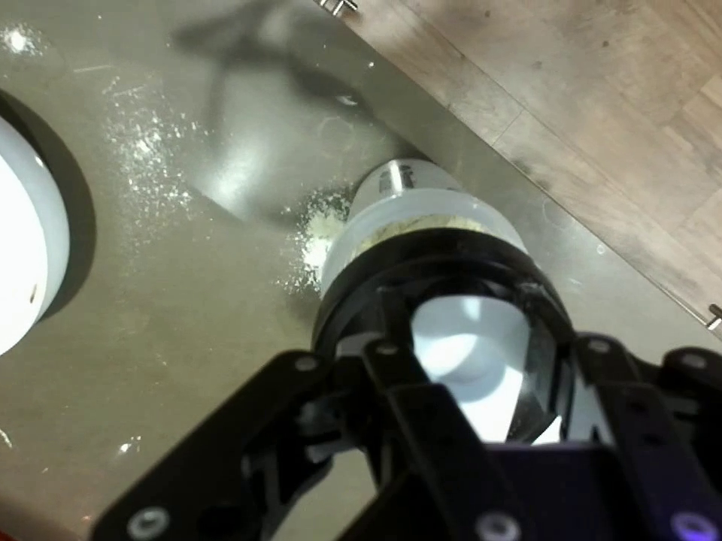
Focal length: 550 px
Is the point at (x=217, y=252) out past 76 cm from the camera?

No

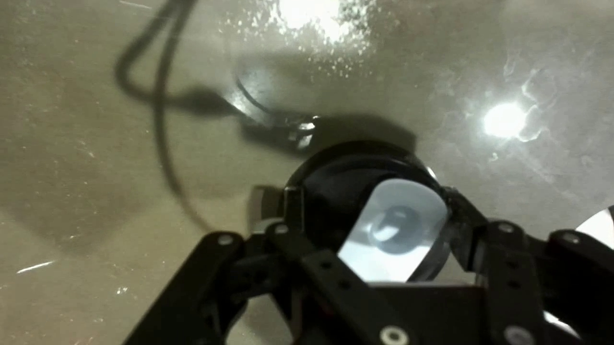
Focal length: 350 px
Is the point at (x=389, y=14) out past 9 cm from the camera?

Yes

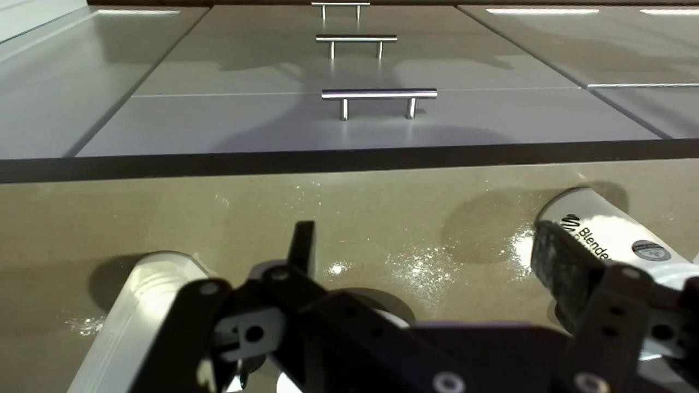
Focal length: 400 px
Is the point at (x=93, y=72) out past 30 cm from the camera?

Yes

